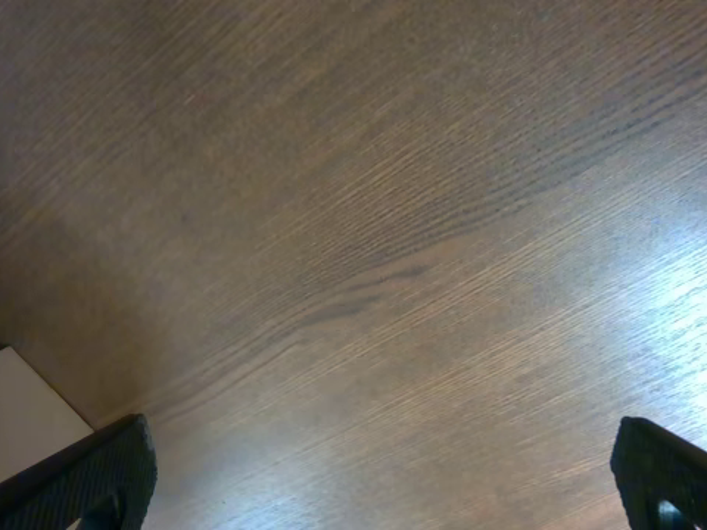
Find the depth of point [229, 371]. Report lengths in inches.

approx. 14.0 in

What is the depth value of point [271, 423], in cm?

approx. 36.4 cm

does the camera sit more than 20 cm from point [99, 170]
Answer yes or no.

yes

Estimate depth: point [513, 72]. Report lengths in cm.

approx. 26.2 cm

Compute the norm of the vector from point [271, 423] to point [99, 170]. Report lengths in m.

approx. 0.214 m

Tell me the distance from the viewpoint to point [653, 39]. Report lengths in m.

approx. 0.243 m

